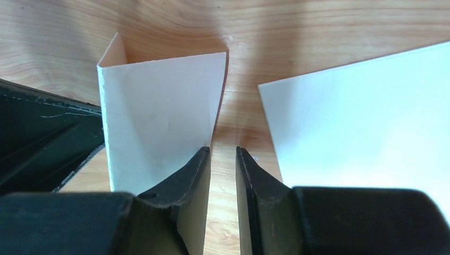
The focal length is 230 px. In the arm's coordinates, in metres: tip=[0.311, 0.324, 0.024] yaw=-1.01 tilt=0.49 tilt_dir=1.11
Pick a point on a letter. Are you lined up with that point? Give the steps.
Letter: at (159, 122)
Going straight down, the gripper lands at: (217, 146)
Offset right in the image ≈ -0.027 m
Offset up in the image ≈ 0.026 m
Image right, in the arm's axes = (cos(yaw), sin(yaw)) = (cos(-1.01), sin(-1.01)) = (0.532, -0.847)
Image up, in the arm's axes = (-sin(yaw), cos(yaw)) = (0.847, 0.532)
Move = offset right * image right + offset up * image up = -0.027 * (0.532, -0.847) + 0.026 * (0.847, 0.532) = (0.008, 0.037) m
New position = tip + move = (0.311, 0.324) + (0.008, 0.037) = (0.319, 0.361) m
Length of the move = sqrt(0.008^2 + 0.037^2) = 0.038 m
Lined up (within 0.02 m)? 0.038 >= 0.02, so no
